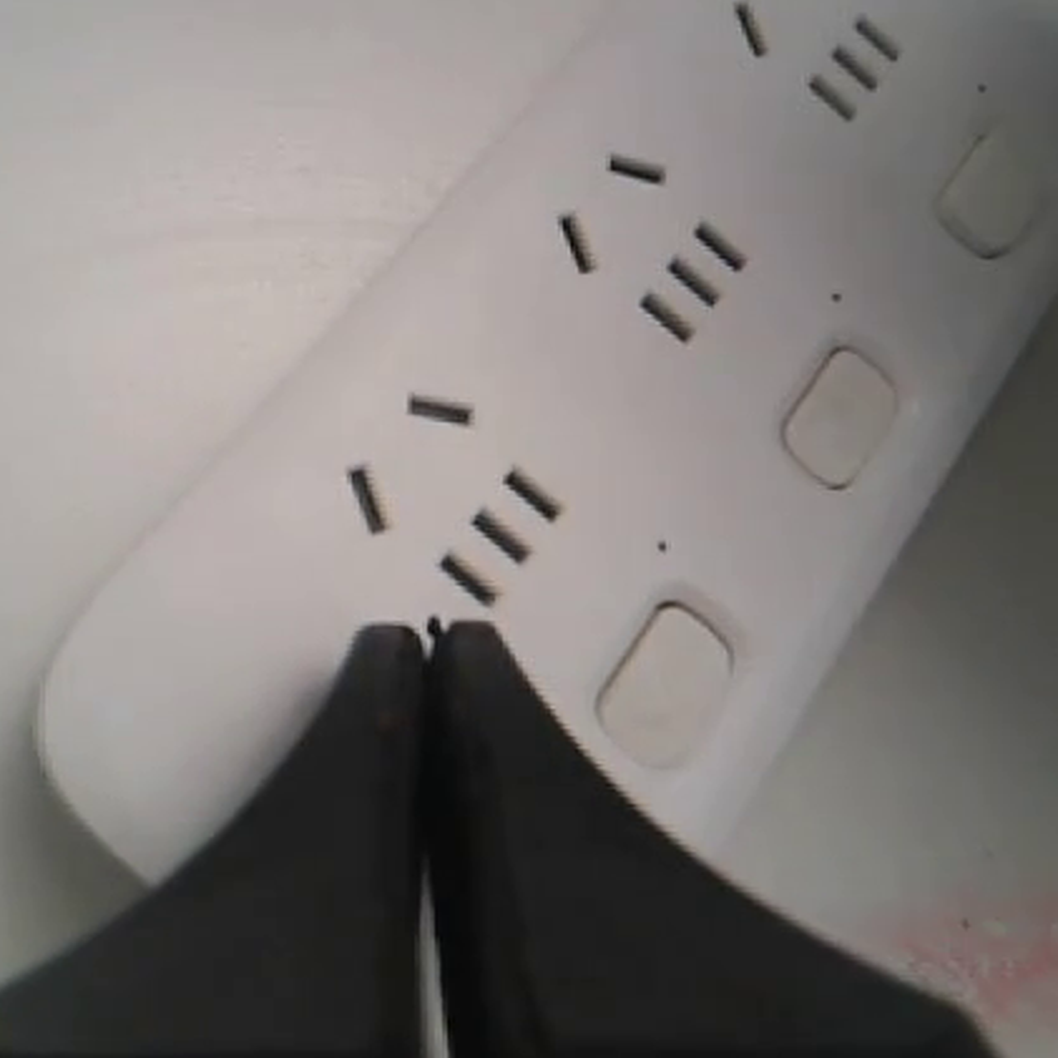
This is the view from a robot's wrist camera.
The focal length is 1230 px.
- Would the power strip be cut away before the middle if you cropped the photo bit by bit from its right side?
1: no
2: yes
- 1: no
- If a person looks straight into the lens, is the power strip on their right side relative to the switches?
1: yes
2: no
- 1: yes
